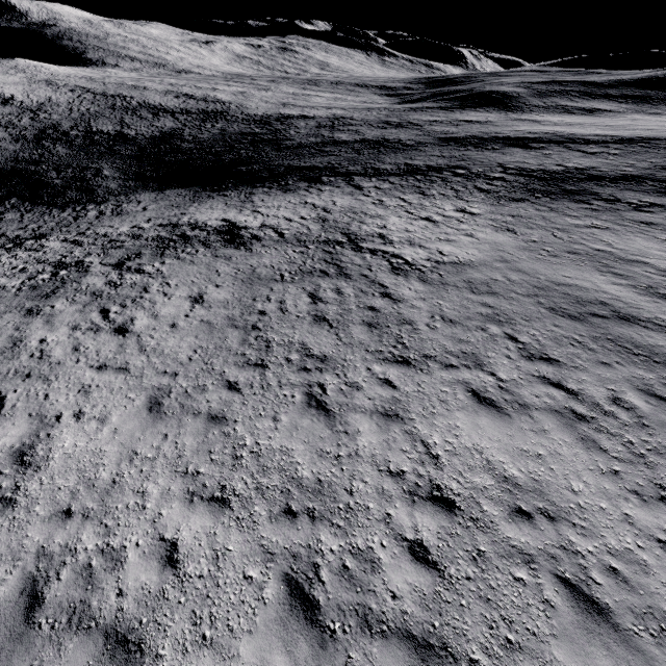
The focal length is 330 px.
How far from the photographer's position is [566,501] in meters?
6.05

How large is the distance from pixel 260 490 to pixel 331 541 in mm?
1659

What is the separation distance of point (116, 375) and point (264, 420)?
16.7 ft

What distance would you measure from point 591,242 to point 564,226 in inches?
106

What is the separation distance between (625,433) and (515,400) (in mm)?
2181

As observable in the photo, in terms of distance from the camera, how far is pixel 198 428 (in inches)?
308

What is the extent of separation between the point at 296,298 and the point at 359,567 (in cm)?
982

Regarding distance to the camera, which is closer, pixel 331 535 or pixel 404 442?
pixel 331 535

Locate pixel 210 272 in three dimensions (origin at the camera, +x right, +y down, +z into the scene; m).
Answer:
(-6.05, -3.01, 16.48)

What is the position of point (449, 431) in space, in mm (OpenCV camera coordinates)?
(2598, 2202, 7457)

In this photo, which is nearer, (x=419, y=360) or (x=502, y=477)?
(x=502, y=477)

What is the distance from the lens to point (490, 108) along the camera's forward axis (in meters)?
69.4

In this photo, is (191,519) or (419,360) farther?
(419,360)

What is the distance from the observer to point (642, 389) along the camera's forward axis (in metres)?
8.34

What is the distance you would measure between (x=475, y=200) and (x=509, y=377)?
1985cm

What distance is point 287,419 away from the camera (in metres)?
7.93

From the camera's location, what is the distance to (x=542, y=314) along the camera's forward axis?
11469mm

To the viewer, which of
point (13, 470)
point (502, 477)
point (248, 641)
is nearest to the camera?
point (248, 641)

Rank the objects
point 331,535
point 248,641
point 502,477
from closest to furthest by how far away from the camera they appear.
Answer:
point 248,641 → point 331,535 → point 502,477

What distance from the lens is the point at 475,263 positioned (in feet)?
50.4

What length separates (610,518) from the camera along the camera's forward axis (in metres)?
5.77

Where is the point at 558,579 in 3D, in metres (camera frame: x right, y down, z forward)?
(3.42, 3.73, 5.05)

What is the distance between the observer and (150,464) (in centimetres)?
700
